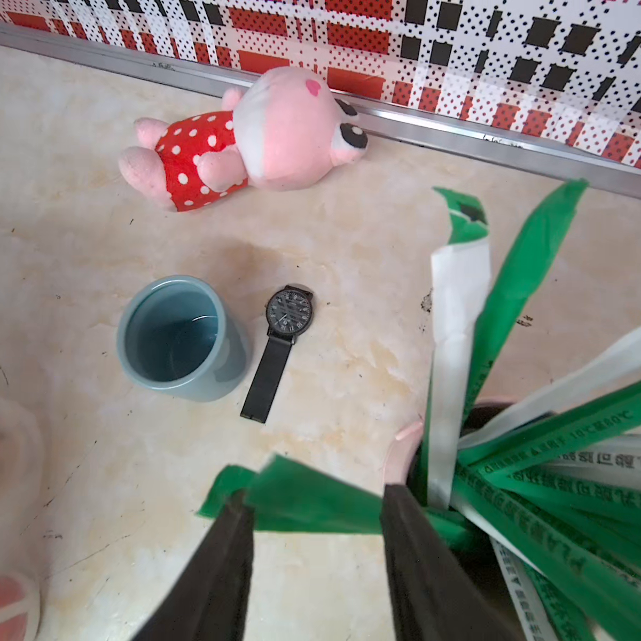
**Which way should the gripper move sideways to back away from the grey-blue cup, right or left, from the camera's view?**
right

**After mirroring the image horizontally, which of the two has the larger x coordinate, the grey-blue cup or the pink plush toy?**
the grey-blue cup

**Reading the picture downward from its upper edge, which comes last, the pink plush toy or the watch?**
the watch

